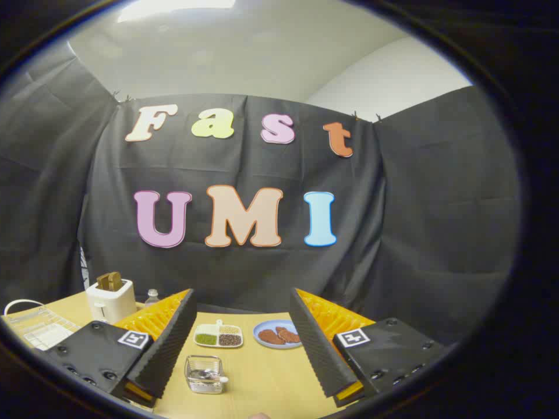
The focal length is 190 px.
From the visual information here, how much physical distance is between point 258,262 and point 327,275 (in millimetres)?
356

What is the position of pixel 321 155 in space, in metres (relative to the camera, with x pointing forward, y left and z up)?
(1.049, -0.249, 0.354)

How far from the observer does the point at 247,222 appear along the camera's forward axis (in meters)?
0.887

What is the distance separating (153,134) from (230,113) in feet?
1.578

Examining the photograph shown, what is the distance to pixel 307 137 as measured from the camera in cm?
105.5

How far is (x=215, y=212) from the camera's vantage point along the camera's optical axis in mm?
860

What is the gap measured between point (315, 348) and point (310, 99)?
9.030 ft

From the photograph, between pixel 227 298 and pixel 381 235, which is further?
pixel 381 235

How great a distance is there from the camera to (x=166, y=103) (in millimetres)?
899

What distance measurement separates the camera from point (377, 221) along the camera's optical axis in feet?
3.217

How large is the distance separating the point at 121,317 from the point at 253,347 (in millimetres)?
440

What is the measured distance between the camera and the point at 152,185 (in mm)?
806

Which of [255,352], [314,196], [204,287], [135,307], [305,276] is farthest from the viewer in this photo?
[314,196]

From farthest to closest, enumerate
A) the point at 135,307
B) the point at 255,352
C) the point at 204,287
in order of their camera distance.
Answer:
the point at 204,287, the point at 135,307, the point at 255,352

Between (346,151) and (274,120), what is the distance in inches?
19.08

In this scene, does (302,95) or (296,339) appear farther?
(302,95)

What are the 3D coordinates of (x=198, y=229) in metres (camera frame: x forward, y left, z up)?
(0.830, 0.377, -0.107)

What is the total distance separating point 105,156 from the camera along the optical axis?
2.342 feet

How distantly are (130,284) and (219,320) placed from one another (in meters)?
0.383

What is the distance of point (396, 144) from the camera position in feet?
3.131

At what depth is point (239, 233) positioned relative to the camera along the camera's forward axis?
86.8 centimetres

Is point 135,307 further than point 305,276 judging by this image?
No

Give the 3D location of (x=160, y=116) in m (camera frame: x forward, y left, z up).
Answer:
(0.871, 0.695, 0.683)
